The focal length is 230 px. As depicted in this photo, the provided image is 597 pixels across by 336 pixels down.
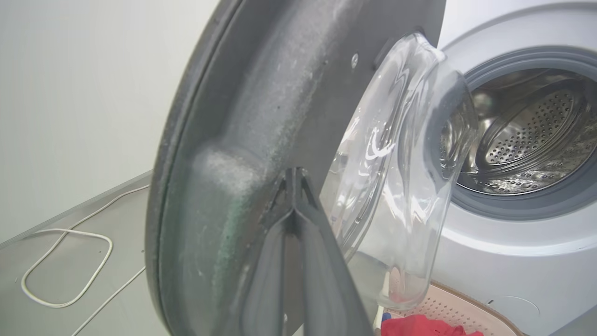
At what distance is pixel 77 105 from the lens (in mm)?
618

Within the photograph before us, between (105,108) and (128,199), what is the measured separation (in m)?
0.38

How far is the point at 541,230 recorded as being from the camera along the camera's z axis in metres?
0.45

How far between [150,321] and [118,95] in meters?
0.64

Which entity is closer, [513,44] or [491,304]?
[513,44]

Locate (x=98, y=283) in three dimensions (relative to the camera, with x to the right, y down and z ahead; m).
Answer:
(-0.537, 0.328, 0.588)

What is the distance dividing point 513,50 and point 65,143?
3.568ft

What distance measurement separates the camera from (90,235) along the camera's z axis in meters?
0.71

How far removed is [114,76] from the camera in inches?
25.77

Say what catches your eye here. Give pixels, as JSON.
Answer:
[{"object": "door", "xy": [242, 117]}, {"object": "white cable", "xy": [69, 266]}]

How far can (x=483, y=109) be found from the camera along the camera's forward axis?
0.71 m

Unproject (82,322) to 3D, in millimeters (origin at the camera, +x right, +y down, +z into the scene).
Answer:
(-508, 381, 504)

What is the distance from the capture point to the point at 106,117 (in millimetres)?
686

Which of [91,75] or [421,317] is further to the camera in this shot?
[91,75]

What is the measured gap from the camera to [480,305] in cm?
47.7

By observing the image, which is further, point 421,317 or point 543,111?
point 543,111

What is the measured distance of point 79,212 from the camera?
2.455 ft

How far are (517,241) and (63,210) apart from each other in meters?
1.26
